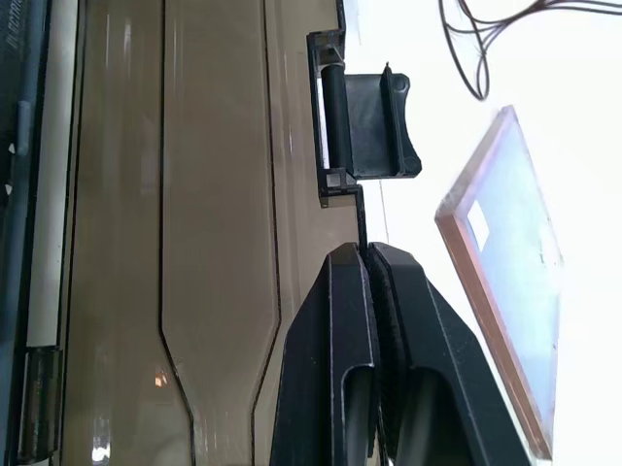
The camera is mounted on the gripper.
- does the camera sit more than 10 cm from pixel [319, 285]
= nope
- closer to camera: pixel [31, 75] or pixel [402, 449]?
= pixel [402, 449]
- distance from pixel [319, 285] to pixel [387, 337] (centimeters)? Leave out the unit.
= 1.7
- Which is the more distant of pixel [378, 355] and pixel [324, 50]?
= pixel [324, 50]
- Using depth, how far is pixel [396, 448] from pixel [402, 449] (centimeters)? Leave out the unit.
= 0.2
